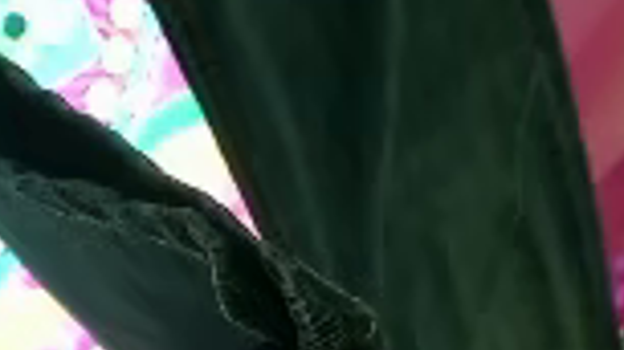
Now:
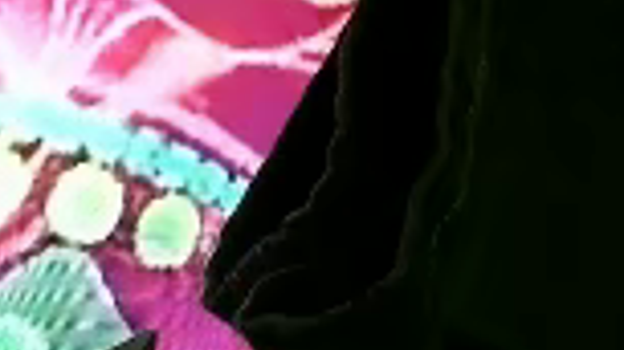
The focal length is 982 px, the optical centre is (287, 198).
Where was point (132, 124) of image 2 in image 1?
out of view
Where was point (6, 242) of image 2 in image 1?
out of view
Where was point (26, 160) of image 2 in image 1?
out of view
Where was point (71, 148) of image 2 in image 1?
out of view
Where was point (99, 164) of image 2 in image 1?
out of view
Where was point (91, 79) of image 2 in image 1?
out of view
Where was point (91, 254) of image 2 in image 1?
out of view
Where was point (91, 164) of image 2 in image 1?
out of view
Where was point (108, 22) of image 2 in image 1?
out of view
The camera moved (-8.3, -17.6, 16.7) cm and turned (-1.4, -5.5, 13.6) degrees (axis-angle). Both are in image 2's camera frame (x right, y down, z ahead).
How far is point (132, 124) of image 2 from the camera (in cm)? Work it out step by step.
In image 1: out of view, so can't triangulate
Estimated depth ≈ 20.1 cm
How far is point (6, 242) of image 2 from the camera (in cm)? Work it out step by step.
In image 1: out of view, so can't triangulate
Estimated depth ≈ 18.7 cm
